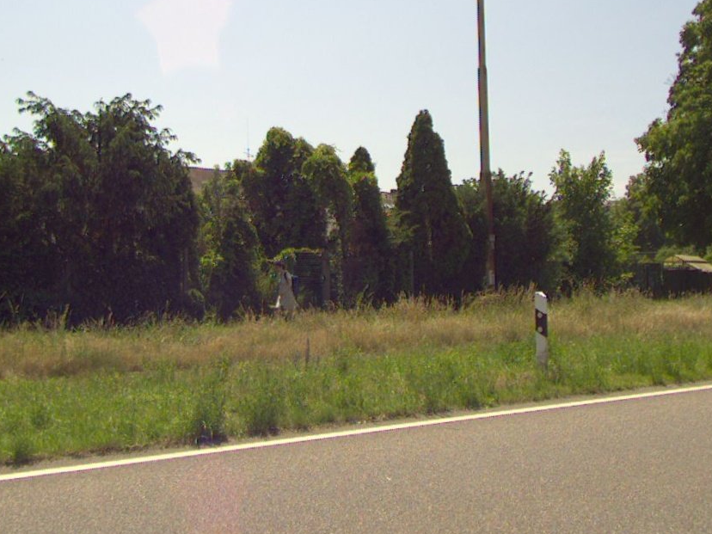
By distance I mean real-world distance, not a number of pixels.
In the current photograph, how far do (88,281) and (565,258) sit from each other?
1839cm

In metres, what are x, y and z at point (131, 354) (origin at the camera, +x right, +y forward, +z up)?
(-2.82, 10.41, -1.07)

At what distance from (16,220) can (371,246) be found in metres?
9.31

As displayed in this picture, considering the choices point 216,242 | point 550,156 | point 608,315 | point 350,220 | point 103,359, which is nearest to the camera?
point 103,359

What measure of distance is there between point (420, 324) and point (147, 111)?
719 centimetres

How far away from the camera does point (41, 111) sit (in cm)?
1674

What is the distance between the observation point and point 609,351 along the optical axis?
11932mm

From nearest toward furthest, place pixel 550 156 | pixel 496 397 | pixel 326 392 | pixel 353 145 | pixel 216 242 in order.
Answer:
pixel 326 392, pixel 496 397, pixel 216 242, pixel 353 145, pixel 550 156

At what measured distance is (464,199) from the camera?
24554 mm

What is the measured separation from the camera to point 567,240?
28.8m

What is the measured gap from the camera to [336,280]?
22.0 metres

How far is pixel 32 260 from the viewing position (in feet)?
54.9

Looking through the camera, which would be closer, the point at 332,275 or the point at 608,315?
the point at 608,315

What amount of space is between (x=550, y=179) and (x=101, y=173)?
62.5 ft

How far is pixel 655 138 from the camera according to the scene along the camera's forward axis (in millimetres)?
42474

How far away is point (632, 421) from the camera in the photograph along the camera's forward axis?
7676 mm

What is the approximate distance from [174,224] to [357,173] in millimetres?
5485

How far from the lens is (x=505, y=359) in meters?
10.6

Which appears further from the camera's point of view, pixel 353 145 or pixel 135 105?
pixel 353 145

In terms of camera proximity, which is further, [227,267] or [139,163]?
[227,267]

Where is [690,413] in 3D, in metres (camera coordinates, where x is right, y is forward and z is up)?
(2.94, 8.15, -1.25)

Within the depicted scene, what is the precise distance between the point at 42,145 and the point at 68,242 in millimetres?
2078

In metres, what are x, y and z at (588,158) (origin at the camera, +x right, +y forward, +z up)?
(7.76, 30.19, 3.58)
